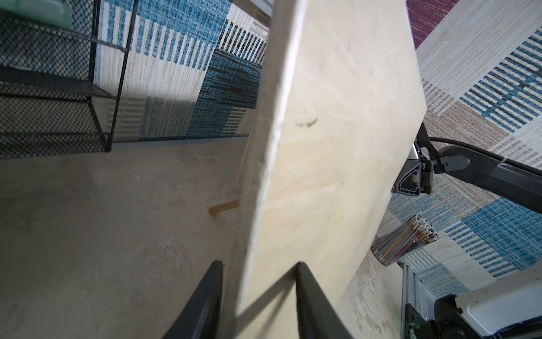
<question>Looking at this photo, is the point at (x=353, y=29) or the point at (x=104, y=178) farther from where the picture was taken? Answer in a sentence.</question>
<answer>In terms of distance to the camera, between the point at (x=353, y=29) and the point at (x=104, y=178) the larger belongs to the point at (x=104, y=178).</answer>
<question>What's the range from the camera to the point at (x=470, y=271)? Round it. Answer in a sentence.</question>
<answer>The point at (x=470, y=271) has a depth from the camera of 25 inches.</answer>
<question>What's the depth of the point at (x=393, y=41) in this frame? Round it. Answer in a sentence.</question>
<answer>The depth of the point at (x=393, y=41) is 4 inches.</answer>
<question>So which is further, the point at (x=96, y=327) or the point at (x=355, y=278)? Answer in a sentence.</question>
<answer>When the point at (x=96, y=327) and the point at (x=355, y=278) are compared by camera distance, the farther is the point at (x=355, y=278).</answer>
